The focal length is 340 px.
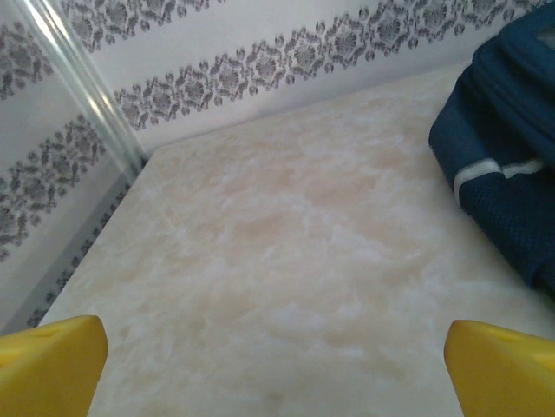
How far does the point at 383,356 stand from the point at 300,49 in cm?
43.1

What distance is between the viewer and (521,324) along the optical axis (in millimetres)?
189

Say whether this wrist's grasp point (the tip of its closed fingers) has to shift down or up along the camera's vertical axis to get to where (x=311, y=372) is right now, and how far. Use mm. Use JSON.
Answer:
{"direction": "down", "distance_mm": 63}

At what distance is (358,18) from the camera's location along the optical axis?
1.511 ft

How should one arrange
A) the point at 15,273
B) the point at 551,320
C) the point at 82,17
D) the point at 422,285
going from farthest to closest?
the point at 82,17, the point at 15,273, the point at 422,285, the point at 551,320

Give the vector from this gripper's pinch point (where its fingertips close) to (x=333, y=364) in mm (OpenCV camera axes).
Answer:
(36, 58, 111)

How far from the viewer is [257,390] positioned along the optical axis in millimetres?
208

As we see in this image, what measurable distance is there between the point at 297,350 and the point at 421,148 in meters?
0.24

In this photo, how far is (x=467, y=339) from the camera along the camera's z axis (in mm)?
84

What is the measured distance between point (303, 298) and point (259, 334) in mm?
41

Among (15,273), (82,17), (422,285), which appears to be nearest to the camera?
(422,285)

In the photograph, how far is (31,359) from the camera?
68 mm

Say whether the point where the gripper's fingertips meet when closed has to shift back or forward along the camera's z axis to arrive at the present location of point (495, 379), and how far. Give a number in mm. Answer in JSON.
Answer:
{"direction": "back", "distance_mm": 20}

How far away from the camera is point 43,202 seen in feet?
1.42

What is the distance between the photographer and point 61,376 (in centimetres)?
7.6

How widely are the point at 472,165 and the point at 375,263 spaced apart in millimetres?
96

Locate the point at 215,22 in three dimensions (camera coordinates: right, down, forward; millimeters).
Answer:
(-79, -266, 477)

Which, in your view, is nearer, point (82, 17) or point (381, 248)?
point (381, 248)

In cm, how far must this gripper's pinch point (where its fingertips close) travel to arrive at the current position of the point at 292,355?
13.8

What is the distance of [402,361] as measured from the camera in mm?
193

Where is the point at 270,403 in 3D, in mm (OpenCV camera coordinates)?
(0, 113, 199)

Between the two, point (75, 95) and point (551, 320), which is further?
point (75, 95)

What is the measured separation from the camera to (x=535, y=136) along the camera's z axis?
0.21m

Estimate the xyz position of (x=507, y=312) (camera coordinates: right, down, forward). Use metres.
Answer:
(0.137, 0.059, 0.196)

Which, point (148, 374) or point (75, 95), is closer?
point (148, 374)

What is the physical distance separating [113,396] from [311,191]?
24.2 centimetres
